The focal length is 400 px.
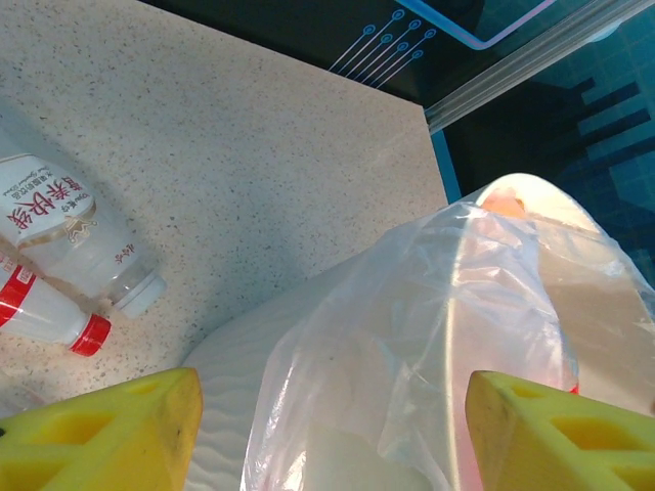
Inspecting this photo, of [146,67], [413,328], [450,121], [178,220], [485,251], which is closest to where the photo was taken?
[413,328]

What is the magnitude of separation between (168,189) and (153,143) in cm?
5.0

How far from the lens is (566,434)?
0.070m

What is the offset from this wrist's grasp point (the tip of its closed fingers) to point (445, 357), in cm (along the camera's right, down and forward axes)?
(3.3, -0.2, 2.2)

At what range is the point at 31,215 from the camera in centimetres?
26.3

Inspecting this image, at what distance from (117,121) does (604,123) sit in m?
0.660

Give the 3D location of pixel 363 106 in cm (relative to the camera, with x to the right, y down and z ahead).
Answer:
(5.9, -22.3, 64.3)

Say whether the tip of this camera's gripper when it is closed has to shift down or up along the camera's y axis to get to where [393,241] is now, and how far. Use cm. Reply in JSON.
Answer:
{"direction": "up", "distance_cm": 3.5}

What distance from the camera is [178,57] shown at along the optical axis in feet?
1.458

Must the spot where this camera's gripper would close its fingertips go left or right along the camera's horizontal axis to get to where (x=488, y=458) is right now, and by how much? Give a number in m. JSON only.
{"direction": "right", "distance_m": 0.032}

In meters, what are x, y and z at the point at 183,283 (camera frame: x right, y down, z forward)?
(-0.136, 0.037, 0.377)

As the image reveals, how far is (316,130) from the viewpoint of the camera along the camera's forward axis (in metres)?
0.555

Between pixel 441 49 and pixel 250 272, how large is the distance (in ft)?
1.554

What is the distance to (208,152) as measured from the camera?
1.425 feet

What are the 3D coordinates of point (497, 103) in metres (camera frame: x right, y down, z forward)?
(0.309, -0.256, 0.718)

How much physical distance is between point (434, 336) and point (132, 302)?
255 mm

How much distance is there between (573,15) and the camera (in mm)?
596

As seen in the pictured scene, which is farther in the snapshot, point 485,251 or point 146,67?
point 146,67

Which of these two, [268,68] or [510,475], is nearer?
[510,475]

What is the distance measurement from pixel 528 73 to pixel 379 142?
0.287m

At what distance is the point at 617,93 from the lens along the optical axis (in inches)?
22.89

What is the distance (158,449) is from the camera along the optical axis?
0.073 meters

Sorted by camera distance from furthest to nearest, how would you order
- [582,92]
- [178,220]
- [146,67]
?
[582,92] > [146,67] > [178,220]

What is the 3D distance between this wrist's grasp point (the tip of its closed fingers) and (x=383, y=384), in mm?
37

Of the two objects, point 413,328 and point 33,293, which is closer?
point 413,328

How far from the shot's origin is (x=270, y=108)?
51.2 centimetres

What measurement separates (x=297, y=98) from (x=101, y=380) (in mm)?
413
